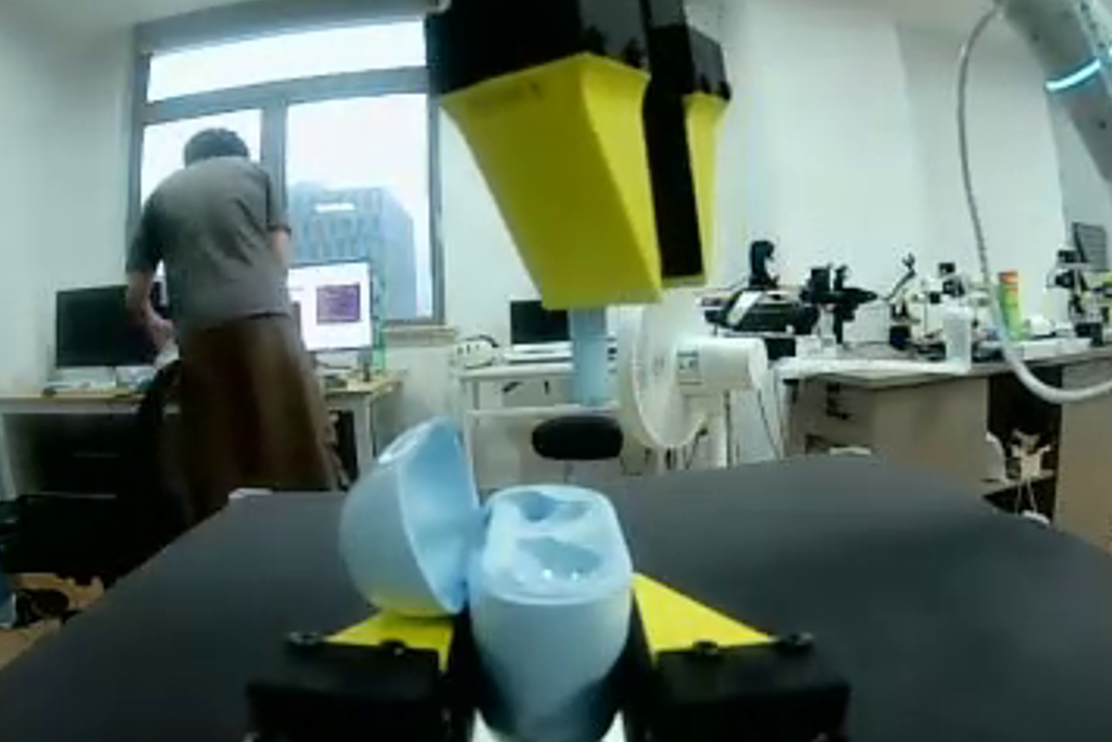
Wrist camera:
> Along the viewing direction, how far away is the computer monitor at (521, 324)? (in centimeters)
256 centimeters
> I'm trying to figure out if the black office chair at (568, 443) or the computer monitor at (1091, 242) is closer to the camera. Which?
the black office chair
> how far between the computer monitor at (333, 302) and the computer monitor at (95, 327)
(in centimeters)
105 centimeters
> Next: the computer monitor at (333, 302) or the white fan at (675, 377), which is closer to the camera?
the white fan
